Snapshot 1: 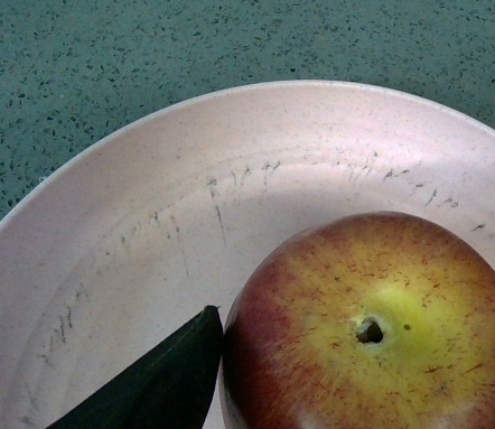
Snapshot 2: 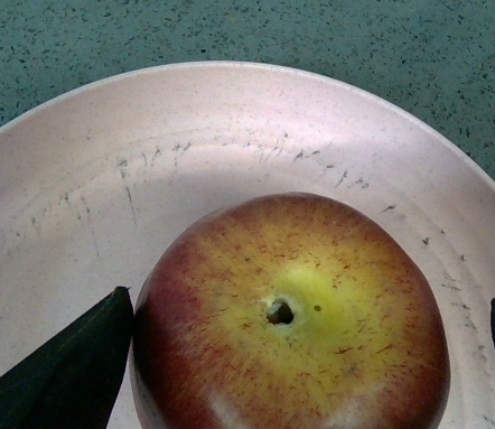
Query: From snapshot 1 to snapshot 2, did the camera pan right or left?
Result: right
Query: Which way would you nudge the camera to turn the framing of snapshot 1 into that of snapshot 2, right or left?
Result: right
